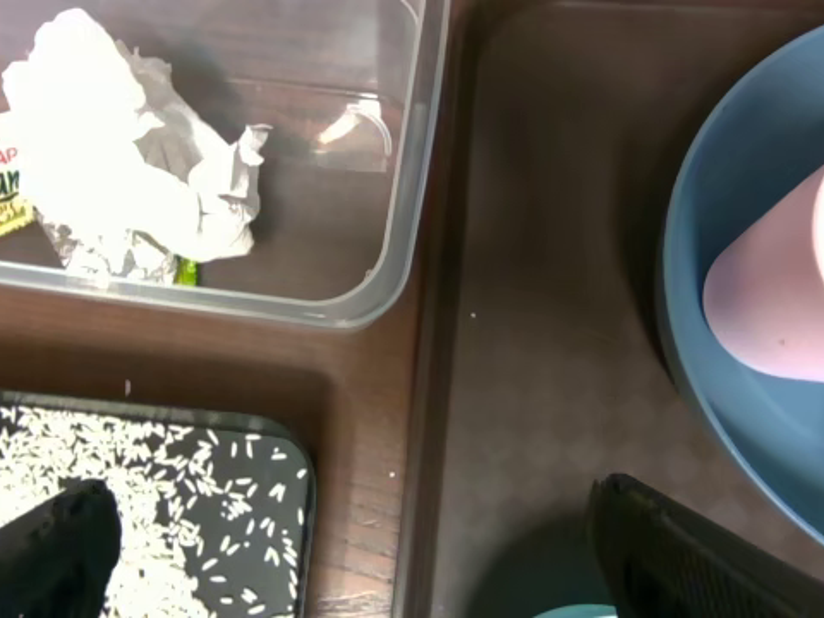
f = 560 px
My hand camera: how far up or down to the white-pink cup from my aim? That's 1.4 centimeters up, gripper frame.
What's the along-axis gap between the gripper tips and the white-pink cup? Something like 6.6 centimeters.
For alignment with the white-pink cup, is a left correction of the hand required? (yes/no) no
